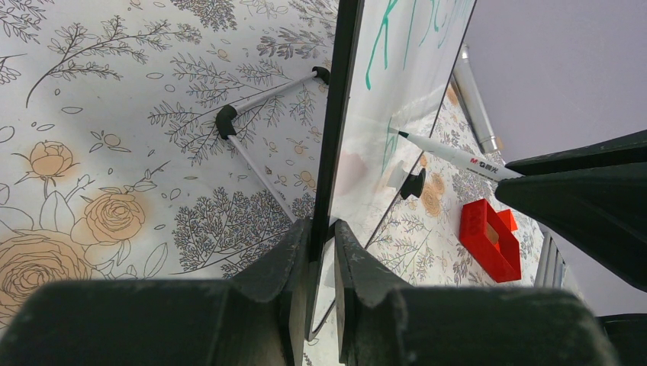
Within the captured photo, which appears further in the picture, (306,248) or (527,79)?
(527,79)

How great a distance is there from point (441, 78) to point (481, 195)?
0.294 meters

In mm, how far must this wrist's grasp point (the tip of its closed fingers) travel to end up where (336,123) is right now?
61

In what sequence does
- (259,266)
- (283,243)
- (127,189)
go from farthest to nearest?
1. (127,189)
2. (283,243)
3. (259,266)

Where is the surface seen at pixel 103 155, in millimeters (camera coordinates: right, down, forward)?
(-119, -17, 175)

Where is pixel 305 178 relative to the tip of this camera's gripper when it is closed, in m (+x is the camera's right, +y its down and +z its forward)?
(-0.014, -0.025, 0.121)

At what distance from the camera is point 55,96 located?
0.554ft

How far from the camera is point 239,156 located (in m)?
0.234

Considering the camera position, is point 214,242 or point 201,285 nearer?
point 201,285

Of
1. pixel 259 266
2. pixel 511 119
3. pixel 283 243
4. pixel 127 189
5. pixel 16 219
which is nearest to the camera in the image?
pixel 259 266

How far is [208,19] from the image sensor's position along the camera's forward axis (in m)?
0.260

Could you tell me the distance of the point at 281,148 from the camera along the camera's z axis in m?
0.264

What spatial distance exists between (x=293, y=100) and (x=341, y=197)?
0.184 meters

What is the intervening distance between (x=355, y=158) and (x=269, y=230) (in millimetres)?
118

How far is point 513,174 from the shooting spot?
0.177 metres

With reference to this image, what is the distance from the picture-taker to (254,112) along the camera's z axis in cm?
25.8

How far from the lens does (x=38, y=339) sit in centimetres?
3.0

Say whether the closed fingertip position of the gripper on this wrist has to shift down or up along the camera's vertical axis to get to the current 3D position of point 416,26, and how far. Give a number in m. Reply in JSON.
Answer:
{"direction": "up", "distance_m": 0.090}

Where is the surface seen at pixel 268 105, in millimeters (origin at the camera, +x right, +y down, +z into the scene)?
(-47, -67, 271)

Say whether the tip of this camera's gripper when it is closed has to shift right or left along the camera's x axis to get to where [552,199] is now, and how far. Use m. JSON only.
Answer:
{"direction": "right", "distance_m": 0.116}

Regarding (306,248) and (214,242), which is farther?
(214,242)

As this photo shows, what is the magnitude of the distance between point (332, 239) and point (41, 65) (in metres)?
0.177

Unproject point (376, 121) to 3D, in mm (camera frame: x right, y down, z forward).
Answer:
(22, -28, 142)

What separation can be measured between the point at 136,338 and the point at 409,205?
1.156ft

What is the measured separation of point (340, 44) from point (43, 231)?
0.156 m

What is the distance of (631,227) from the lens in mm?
144

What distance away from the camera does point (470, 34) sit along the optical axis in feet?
2.189
